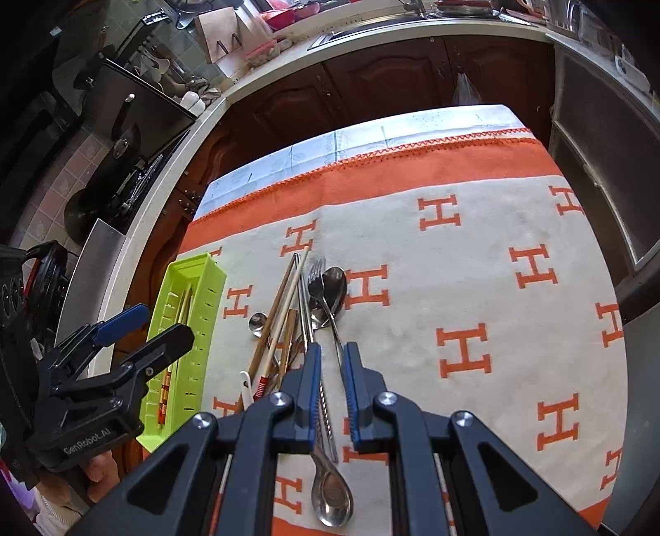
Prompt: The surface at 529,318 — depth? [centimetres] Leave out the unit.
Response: 17.1

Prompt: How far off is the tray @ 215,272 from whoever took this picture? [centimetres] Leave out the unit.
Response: 32.6

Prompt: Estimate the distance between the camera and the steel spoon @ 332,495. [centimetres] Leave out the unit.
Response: 17.2

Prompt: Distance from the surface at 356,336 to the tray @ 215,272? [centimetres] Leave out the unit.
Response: 21.7

